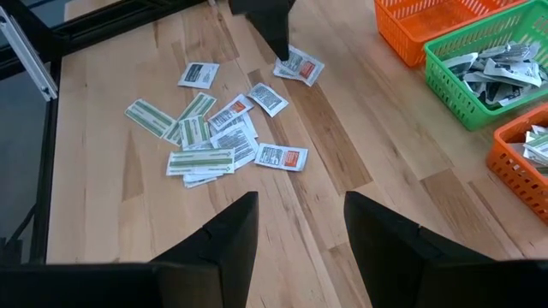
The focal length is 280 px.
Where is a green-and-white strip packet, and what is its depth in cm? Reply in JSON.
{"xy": [157, 122], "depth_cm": 40.7}
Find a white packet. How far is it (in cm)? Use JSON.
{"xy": [282, 157], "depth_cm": 34.5}
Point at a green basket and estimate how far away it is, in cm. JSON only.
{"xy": [518, 25], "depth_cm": 34.0}
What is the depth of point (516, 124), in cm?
25.8
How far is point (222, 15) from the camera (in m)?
0.498
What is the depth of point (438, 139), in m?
0.324
